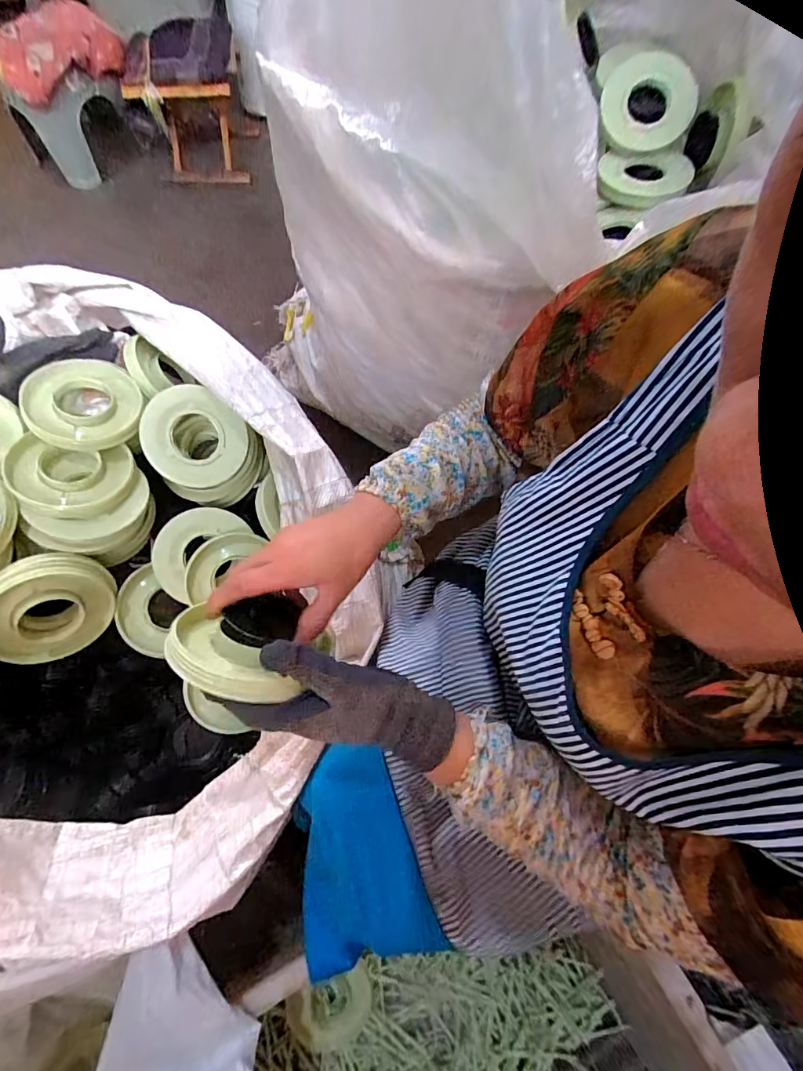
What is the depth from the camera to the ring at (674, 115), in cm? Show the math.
Opposite edges: (648, 50), (648, 152)
Real size across the line of sight: about 14.7 cm
Apparent size = 152 - 50 = 102 px
Focal length: about 440 px
Distance = focal length * real size / apparent size = 440 * 14.7 / 102 = 63.4 cm
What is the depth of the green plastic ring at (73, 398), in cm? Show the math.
Opposite edges: (18, 404), (144, 404)
Real size across the line of sight: about 15.9 cm
Apparent size = 144 - 18 = 126 px
Distance = focal length * real size / apparent size = 440 * 15.9 / 126 = 55.5 cm
